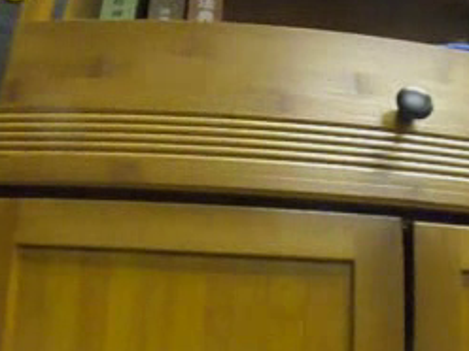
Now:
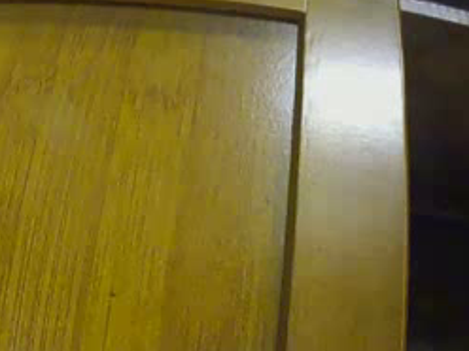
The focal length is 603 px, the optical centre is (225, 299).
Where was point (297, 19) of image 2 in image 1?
[351, 264]
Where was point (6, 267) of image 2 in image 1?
out of view
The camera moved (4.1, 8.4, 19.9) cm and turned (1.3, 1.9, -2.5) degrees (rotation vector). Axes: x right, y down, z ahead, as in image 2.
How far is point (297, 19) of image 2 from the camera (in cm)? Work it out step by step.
Same point in image 1: (351, 264)
Lens distortion: too large to triangulate
Depth by eye ≈ 16.8 cm
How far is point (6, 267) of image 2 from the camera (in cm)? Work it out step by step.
Same point in image 1: out of view, so can't triangulate
Depth by eye ≈ 14.6 cm
